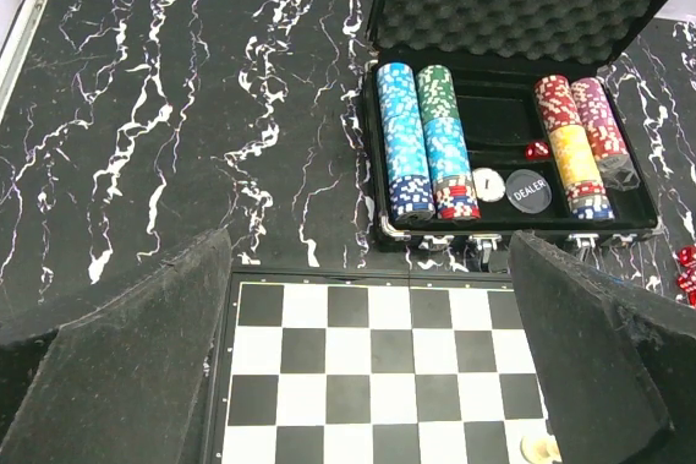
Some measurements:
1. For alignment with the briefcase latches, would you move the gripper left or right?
right
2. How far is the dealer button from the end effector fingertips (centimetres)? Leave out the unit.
39.3
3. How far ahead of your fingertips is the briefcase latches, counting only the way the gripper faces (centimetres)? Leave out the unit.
15.8
